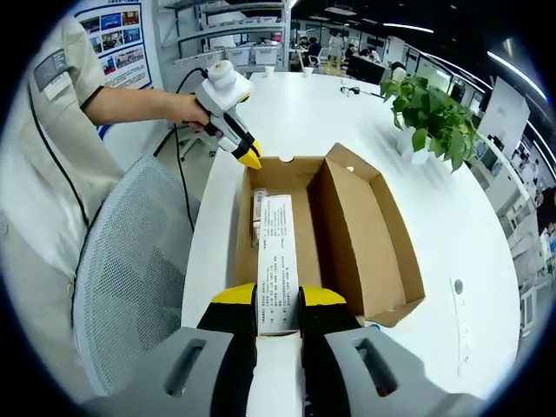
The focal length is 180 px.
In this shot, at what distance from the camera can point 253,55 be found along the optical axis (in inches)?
63.48

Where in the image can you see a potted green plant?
(434, 112)

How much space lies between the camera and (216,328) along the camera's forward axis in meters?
0.062

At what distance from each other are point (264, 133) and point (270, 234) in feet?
1.637

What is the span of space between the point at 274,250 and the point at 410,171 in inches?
22.41

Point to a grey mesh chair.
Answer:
(139, 269)

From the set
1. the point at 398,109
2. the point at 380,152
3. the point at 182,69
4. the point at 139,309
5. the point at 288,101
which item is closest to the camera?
the point at 139,309

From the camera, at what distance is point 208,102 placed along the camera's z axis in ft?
0.767

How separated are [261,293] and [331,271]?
208mm

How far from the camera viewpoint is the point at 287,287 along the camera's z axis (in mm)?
109

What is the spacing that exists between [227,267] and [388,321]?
26.4 centimetres

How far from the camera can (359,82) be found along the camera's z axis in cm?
118.6

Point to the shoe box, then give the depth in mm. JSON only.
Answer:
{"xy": [347, 235], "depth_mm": 245}

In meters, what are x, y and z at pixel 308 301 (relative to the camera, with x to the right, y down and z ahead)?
(0.016, 0.052, 0.088)

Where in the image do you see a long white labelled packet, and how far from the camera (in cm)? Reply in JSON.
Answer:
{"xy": [278, 261], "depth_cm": 12.1}

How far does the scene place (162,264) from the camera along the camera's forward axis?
0.282m

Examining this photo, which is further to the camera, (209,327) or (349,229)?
(349,229)

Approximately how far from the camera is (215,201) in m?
0.388

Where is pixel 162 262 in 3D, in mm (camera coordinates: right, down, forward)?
(-221, 110, 286)

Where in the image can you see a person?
(52, 131)

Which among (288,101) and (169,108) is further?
(288,101)

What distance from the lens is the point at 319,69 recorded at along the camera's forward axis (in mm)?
3850
